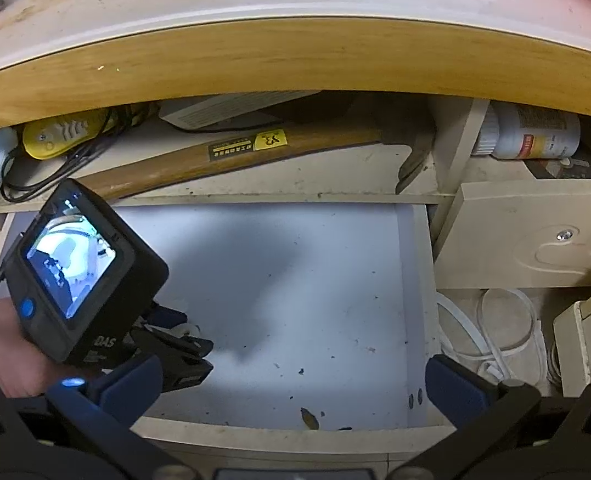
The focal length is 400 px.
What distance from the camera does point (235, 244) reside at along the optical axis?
0.406 meters

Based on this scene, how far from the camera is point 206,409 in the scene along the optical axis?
0.327 meters

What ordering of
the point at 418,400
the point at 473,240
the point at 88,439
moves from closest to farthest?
the point at 88,439
the point at 418,400
the point at 473,240

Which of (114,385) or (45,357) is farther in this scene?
(45,357)

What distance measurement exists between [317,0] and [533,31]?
114 millimetres

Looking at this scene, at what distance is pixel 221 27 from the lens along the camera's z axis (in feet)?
0.595

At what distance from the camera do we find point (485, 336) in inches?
17.24

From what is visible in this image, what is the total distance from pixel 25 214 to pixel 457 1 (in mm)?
445

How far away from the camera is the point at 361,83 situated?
0.213m

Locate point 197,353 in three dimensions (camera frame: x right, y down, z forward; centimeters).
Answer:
(-7.4, 8.5, 29.2)

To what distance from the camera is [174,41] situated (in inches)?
7.41

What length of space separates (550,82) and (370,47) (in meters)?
0.110

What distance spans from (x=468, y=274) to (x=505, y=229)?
8.1 cm

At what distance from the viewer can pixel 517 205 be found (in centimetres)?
27.7

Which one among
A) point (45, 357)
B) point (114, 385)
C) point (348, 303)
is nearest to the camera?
point (114, 385)

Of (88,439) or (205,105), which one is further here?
(205,105)

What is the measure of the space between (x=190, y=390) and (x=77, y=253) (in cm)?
20.2

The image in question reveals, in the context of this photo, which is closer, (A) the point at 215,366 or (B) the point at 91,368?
(B) the point at 91,368

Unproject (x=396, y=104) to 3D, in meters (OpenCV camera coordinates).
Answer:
(0.089, -0.121, 0.341)

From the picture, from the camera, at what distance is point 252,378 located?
339 mm

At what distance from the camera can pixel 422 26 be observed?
0.176 m

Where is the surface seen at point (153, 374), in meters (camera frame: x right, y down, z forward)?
(-0.044, 0.042, 0.117)

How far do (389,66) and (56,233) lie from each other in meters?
0.196
